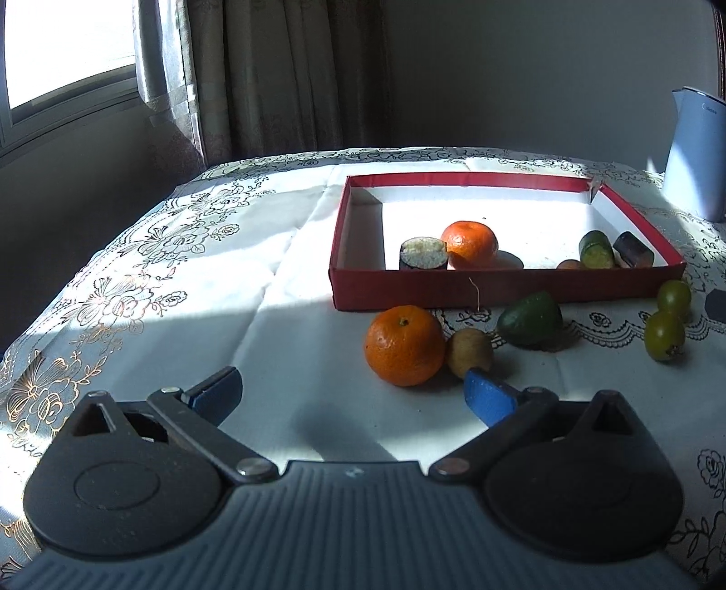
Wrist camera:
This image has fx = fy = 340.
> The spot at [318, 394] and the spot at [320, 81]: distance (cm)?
roughly 92.3 cm
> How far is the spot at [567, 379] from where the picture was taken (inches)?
Approximately 6.6 in.
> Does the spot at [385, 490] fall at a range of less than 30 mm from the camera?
no
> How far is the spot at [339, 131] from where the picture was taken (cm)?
The spot at [339, 131] sits about 95.6 cm away.
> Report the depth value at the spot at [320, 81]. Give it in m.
Depth: 0.832 m.
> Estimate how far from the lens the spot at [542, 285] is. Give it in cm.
The camera is 20.7 cm from the spot at [542, 285].
